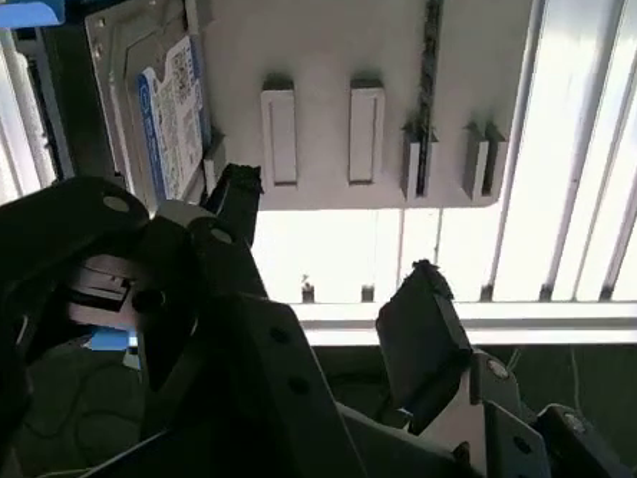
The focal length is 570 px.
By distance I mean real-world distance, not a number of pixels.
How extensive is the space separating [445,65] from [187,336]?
0.804ft

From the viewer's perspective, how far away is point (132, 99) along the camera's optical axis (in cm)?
18.7

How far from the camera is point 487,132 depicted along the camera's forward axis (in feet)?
1.031

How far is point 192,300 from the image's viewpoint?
10.2 centimetres

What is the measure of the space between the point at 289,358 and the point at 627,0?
30.3 centimetres

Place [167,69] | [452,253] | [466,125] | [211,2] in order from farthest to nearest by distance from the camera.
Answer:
[452,253] → [466,125] → [211,2] → [167,69]

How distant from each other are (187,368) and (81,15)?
0.112 m

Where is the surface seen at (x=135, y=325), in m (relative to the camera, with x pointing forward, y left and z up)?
(0.100, 0.033, -0.015)

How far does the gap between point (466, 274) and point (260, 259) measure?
0.442 feet

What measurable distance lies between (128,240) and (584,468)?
0.092 m

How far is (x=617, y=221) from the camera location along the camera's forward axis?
357 mm

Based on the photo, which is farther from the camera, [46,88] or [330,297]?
[330,297]

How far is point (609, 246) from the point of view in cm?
36.5

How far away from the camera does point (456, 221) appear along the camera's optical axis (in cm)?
35.7

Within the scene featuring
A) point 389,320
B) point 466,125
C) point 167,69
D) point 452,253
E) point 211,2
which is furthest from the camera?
point 452,253

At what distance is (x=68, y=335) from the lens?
0.307 feet

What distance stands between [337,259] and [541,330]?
15.2 cm

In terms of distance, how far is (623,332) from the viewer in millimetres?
394

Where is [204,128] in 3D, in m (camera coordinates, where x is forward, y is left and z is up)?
(0.298, 0.059, 0.057)

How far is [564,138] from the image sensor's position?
0.332 meters

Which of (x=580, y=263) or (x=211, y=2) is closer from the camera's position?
(x=211, y=2)

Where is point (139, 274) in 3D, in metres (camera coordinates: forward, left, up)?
(0.099, 0.031, -0.006)

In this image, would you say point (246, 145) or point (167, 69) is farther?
point (246, 145)
